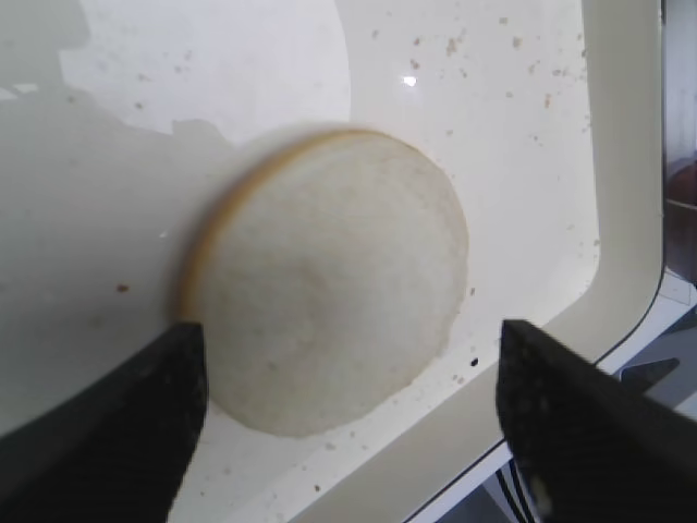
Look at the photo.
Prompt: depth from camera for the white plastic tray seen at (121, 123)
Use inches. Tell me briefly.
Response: It's about 5.0 inches away.

